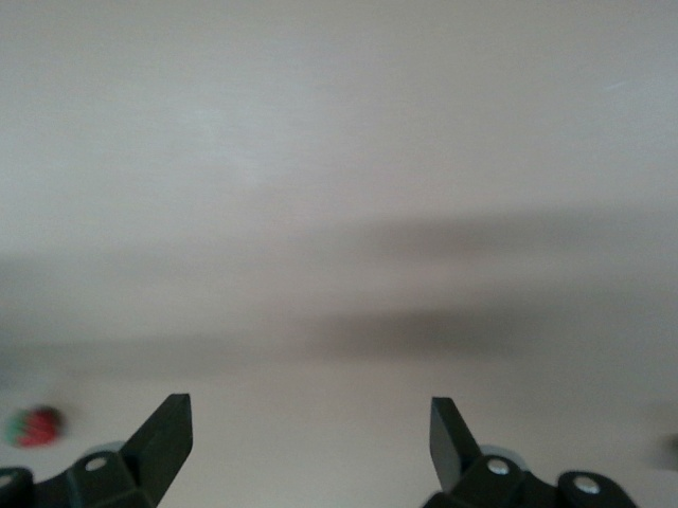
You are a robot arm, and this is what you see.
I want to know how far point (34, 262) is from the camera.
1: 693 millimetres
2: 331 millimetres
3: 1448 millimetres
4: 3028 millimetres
2
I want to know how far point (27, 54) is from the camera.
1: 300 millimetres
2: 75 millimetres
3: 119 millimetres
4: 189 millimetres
1
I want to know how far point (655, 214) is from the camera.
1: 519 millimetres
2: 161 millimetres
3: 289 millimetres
3
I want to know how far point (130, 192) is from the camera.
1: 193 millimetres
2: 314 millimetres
2
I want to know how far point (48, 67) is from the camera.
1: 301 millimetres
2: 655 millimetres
1
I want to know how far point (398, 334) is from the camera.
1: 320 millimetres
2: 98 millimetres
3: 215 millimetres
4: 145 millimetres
1
